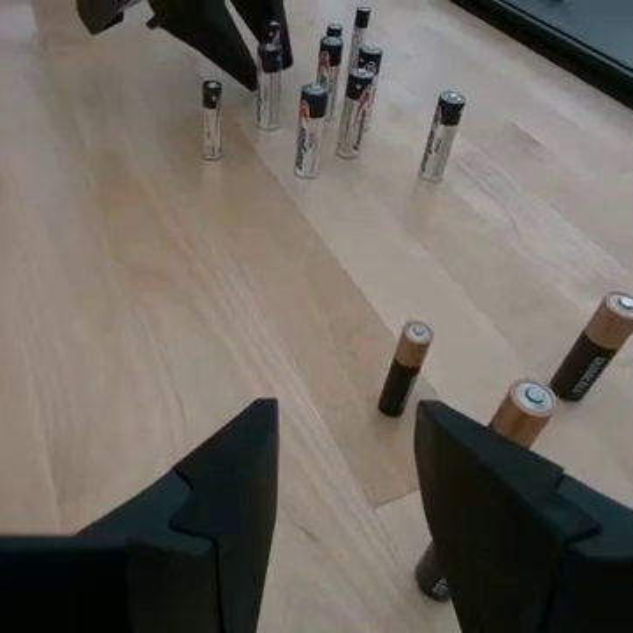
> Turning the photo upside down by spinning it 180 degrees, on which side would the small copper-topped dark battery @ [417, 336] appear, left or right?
left
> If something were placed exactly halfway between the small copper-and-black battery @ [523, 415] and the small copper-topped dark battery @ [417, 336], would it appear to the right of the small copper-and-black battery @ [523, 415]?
no
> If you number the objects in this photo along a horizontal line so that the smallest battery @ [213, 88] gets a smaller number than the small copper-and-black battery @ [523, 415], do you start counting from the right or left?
left
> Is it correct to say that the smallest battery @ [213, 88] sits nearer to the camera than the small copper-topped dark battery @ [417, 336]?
no
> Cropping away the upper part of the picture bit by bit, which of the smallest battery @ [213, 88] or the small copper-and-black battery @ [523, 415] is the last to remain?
the small copper-and-black battery
